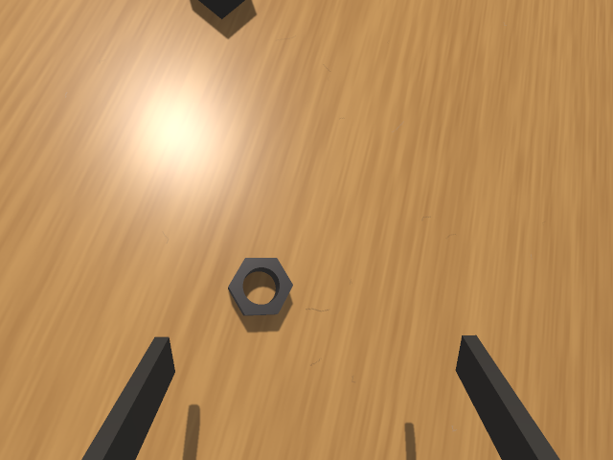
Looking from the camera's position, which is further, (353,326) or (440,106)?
(440,106)

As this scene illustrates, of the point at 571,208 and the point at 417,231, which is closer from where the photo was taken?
the point at 417,231

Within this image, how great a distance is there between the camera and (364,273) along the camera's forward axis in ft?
0.47

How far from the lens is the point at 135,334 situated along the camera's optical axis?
122 millimetres

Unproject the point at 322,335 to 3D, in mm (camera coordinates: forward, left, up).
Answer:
(135, -6, -39)

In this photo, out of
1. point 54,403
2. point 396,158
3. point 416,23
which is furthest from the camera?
point 416,23

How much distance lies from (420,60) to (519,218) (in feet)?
0.29

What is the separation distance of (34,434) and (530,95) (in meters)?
0.25

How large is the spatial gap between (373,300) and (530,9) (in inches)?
7.59

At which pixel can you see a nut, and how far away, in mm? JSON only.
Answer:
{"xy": [267, 268], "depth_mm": 127}

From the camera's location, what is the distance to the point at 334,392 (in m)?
0.13

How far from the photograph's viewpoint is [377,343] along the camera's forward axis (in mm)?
139

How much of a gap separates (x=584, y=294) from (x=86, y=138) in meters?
0.22

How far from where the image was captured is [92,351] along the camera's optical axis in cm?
11.8

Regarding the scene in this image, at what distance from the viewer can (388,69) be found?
0.17 m

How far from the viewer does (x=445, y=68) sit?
0.18 metres

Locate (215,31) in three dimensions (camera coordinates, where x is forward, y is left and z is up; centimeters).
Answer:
(15.7, 3.9, 8.6)

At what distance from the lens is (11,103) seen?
0.431 ft
